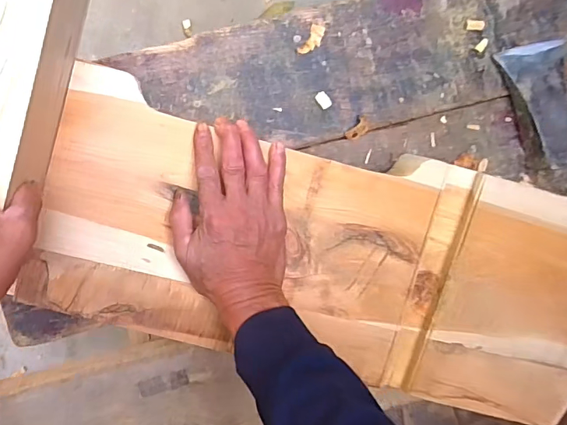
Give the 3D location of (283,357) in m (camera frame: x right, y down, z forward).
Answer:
(-0.004, 0.119, 0.398)

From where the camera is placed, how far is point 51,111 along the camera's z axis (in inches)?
14.56

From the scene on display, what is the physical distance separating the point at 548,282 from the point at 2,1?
1.985 feet

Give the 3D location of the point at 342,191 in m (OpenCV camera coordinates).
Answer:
(0.055, -0.024, 0.483)

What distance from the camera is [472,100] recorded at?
558mm

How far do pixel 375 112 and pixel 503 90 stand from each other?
0.488ft

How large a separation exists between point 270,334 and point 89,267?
0.631 ft

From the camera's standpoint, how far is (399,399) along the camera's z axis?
0.66 m

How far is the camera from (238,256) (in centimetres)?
42.6

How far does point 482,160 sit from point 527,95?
84mm

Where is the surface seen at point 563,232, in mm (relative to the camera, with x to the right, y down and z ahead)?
(292, 17, 561)

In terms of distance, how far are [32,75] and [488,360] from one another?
21.48 inches

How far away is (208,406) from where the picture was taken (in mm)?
606

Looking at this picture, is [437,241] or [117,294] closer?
[117,294]

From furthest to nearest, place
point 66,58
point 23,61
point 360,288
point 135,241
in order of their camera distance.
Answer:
1. point 360,288
2. point 135,241
3. point 66,58
4. point 23,61

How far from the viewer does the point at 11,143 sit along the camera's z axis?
0.996 feet

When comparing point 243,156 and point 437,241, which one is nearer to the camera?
point 243,156

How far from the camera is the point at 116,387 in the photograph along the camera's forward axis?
1.877 ft

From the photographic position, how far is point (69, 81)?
0.40 metres

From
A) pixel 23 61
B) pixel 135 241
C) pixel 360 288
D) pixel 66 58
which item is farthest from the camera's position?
pixel 360 288

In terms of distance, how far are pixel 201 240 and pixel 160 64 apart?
0.20 meters

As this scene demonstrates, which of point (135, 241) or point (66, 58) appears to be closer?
point (66, 58)

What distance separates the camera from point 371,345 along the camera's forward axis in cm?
52.6
